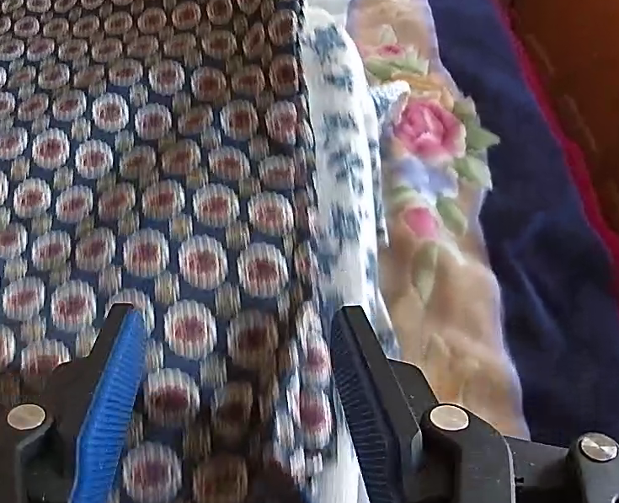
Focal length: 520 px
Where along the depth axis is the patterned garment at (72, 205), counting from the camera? Around 6.1 inches.
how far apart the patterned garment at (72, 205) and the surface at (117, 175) Around 0.7 inches.
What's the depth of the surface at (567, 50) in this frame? Around 57.1 inches.
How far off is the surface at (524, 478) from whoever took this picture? Around 3.0 inches.
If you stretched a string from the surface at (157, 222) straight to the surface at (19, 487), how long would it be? Around 4.0 inches.
